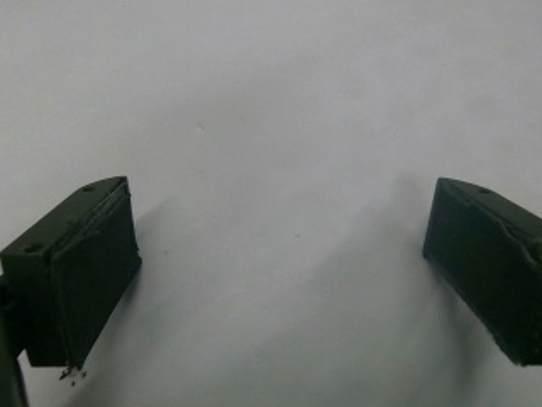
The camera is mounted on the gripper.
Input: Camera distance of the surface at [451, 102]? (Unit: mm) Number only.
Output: 127
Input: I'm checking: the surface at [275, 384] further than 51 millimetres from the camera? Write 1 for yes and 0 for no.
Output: 1
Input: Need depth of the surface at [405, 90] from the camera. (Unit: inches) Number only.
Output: 5.1
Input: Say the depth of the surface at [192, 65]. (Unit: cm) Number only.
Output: 13.0
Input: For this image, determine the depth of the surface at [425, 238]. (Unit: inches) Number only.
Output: 4.0
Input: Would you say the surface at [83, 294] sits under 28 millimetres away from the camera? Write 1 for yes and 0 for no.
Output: 0
